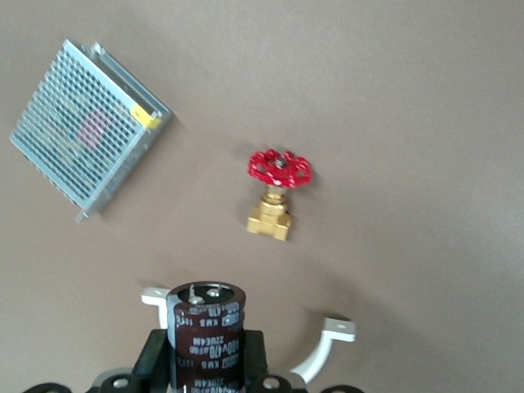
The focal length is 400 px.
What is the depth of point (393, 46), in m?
0.304
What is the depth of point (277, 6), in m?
0.318
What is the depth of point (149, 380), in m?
0.124
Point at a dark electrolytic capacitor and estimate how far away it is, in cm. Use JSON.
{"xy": [205, 310], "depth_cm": 13.8}
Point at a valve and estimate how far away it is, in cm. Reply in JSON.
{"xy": [284, 171], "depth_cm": 30.9}
